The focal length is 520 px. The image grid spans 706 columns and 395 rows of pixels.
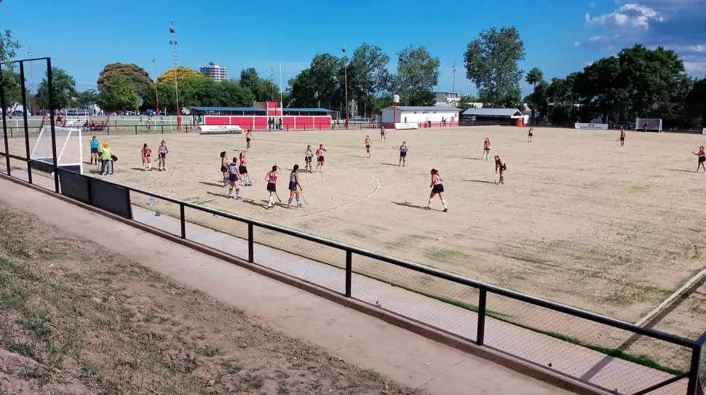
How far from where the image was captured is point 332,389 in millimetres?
6172

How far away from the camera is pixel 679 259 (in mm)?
12992

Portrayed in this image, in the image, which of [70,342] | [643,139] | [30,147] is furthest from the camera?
[643,139]

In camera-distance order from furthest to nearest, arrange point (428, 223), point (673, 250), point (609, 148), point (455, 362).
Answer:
point (609, 148) > point (428, 223) > point (673, 250) > point (455, 362)

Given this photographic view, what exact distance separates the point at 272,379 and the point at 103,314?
276 centimetres

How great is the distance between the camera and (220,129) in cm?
6069

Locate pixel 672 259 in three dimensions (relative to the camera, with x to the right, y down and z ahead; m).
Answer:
(7.97, 1.55, 12.98)

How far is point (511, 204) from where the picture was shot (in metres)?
19.6

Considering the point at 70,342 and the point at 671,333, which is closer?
the point at 70,342

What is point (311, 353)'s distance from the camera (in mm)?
7195

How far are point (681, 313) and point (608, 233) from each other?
6.08m

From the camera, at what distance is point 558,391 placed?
21.3ft

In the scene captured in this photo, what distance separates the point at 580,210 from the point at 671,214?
3.01 meters

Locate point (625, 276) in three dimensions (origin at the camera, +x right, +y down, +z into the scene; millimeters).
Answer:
(6126, 1783, 11680)

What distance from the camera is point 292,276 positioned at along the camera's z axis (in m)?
10.6

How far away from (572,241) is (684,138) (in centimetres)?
6256

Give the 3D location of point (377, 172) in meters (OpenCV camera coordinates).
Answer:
(1.33, -1.35, 28.42)

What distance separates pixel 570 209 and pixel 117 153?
99.0 ft

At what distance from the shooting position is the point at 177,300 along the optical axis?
28.8 ft

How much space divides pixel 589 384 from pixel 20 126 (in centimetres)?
6096

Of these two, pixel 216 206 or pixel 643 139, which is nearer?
pixel 216 206

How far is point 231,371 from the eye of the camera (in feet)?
20.7
